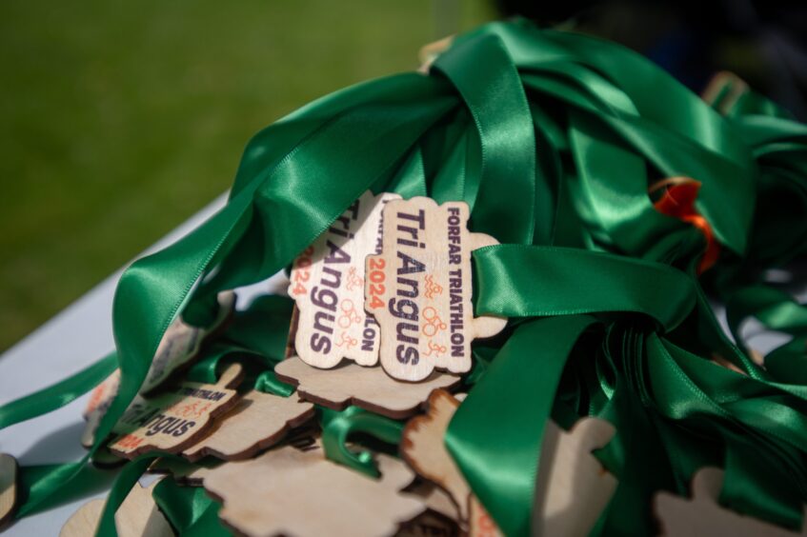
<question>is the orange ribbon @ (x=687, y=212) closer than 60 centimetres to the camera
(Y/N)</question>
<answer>Y</answer>
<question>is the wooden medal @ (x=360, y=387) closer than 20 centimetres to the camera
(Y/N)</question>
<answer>N</answer>
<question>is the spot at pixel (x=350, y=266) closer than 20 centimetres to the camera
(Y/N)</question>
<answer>N</answer>
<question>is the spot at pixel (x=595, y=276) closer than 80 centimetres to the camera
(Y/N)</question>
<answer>Y</answer>
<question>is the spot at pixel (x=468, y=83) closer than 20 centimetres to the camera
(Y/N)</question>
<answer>N</answer>
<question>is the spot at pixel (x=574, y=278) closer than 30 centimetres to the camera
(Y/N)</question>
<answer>N</answer>
